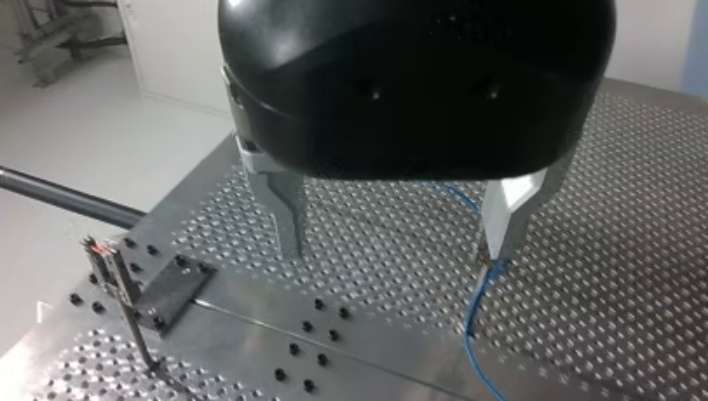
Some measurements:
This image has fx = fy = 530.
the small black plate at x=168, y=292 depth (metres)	0.57
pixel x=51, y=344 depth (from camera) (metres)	0.52
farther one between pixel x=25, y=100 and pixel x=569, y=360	pixel x=25, y=100
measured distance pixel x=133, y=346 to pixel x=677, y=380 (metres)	0.54
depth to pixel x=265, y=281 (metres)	0.59
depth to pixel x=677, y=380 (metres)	0.52
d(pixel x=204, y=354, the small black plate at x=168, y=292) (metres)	0.09
